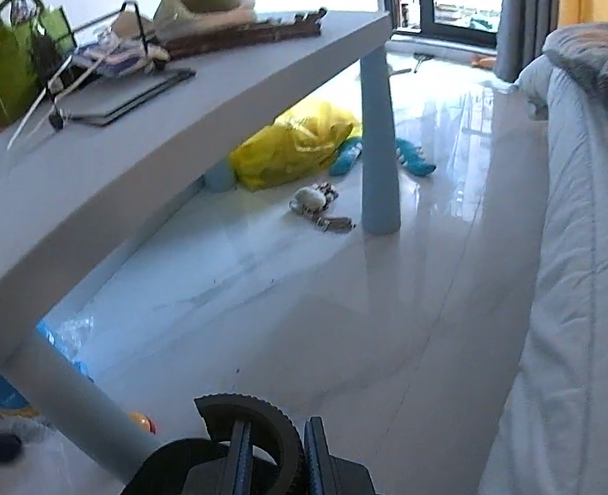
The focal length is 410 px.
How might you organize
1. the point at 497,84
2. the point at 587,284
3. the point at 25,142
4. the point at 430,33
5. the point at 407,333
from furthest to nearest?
the point at 430,33 → the point at 497,84 → the point at 407,333 → the point at 25,142 → the point at 587,284

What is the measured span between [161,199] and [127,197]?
0.031 m

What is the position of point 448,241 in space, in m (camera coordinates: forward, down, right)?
(0.828, -0.021, 0.306)

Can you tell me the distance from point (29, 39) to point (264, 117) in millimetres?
454

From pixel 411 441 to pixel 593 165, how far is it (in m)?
0.442

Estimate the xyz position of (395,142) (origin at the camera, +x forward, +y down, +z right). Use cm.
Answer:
(76.0, -20.6, 17.7)

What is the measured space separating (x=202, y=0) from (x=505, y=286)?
712 mm

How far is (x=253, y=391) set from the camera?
62.2 centimetres

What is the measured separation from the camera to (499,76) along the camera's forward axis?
1.503 metres

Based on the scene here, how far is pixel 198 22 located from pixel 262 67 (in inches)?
6.07

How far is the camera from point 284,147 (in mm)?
1000

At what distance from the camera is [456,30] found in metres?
1.846

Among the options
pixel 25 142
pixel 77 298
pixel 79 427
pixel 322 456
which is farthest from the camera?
pixel 77 298

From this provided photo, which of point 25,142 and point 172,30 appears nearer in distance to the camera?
point 25,142

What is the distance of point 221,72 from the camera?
0.401 m

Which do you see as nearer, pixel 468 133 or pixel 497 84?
pixel 468 133

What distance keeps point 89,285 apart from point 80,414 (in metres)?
0.625

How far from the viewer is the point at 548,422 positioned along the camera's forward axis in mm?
208

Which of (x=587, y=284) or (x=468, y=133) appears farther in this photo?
(x=468, y=133)

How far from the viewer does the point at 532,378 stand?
11.43 inches

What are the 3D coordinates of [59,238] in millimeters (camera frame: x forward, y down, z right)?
(229, -12, -155)

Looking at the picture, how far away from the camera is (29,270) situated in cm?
21.3

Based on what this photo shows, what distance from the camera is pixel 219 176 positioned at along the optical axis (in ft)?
3.448
